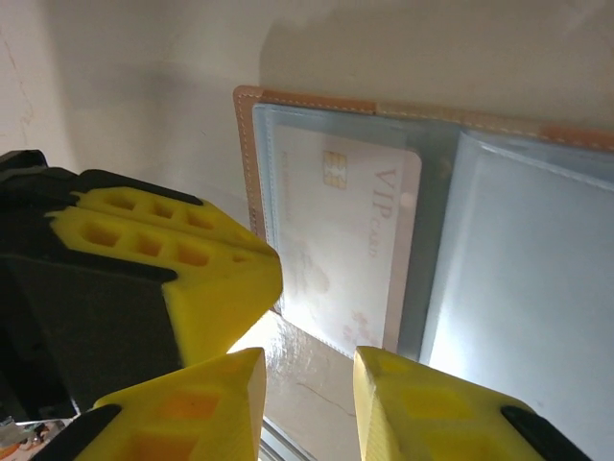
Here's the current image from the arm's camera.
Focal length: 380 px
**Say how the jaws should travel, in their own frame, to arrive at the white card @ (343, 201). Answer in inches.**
Measured from the fingertips in the gripper's frame, the white card @ (343, 201) lies 0.4 inches to the right, 1.0 inches up and 1.9 inches forward.

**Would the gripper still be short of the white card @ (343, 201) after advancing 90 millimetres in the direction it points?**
No

